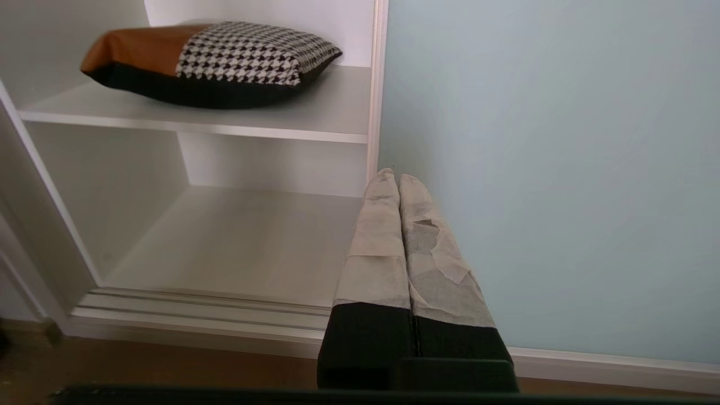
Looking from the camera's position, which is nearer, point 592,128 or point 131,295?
point 592,128

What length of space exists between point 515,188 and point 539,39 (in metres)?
0.22

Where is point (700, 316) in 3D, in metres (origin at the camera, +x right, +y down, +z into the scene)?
(0.693, 0.228, 0.706)

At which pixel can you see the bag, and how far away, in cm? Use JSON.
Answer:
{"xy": [211, 58], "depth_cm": 62.9}

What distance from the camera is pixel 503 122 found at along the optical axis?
0.50 meters

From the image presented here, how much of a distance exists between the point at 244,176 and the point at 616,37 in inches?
41.52

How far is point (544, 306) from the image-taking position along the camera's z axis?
0.71 metres

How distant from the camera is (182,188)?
1.20m

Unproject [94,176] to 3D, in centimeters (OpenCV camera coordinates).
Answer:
(-60.8, -6.3, 83.8)

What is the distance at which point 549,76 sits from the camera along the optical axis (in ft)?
1.52

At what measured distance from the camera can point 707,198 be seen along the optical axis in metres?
0.55

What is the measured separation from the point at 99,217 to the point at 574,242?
1.02 meters

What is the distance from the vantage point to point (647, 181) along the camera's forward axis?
1.772 ft

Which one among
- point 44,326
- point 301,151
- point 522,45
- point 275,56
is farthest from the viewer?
point 301,151

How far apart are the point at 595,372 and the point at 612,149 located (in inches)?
21.97

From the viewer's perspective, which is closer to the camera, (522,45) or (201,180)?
(522,45)

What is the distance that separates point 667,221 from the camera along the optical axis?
58.0cm

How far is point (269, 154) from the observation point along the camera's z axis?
45.95 inches
